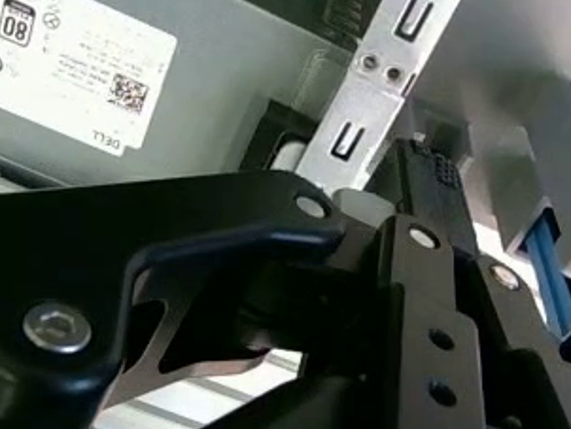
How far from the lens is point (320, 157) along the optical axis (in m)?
0.207

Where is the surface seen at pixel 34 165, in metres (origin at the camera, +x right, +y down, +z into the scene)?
(-0.075, -0.015, 0.235)

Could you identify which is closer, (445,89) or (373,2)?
(373,2)

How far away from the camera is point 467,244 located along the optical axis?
0.128m

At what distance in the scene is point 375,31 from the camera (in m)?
0.186

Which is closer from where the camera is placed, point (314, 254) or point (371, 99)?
point (314, 254)

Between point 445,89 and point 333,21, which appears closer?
point 333,21

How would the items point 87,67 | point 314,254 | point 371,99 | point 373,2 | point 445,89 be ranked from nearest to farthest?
point 314,254 → point 371,99 → point 87,67 → point 373,2 → point 445,89

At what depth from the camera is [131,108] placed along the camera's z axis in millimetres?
222

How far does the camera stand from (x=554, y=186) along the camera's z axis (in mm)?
293

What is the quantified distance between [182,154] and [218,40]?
0.122 feet

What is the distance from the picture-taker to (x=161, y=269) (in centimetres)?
9.4

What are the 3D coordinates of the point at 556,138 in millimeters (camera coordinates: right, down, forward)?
(119, -33, 317)

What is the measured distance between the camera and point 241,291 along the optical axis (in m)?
0.110

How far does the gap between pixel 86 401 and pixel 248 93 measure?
0.493ft

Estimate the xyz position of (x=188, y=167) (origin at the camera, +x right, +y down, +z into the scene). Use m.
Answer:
(-0.029, -0.014, 0.229)

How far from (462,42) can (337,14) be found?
0.145 meters

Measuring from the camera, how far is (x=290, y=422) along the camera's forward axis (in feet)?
0.264

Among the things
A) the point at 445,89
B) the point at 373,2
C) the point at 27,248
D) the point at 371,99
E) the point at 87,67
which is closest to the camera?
the point at 27,248

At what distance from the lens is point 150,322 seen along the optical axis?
0.100 m

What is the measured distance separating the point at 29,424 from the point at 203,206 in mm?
41

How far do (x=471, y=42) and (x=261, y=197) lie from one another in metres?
0.269

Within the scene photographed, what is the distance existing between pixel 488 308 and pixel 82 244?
6.1cm
